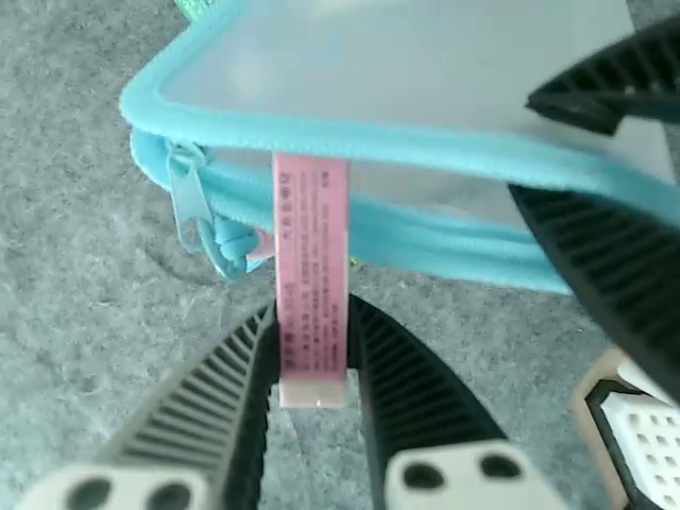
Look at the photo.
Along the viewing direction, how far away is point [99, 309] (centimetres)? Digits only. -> 24.7
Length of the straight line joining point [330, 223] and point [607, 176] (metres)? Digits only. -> 0.058
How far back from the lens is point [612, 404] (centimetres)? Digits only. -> 22.9
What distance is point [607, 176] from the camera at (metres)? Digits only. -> 0.098
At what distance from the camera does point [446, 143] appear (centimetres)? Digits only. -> 10.7
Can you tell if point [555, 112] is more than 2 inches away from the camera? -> yep
